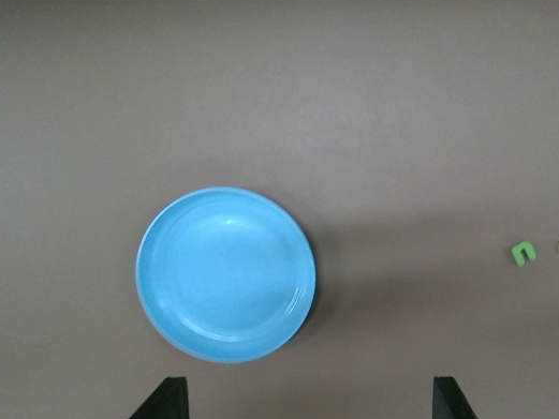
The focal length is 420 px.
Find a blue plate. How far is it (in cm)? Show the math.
Pixel: (225, 266)
Edge pixels: (135, 274), (314, 274)
Size in pixels = 314 − 135 = 179 px
Real size ≈ 19.8 cm
Depth = focal length × real size ÷ size in pixels = 420 × 19.8 ÷ 179 = 46.5 cm
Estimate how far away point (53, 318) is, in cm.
49.0
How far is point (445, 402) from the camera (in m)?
0.130
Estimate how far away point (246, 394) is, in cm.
50.3
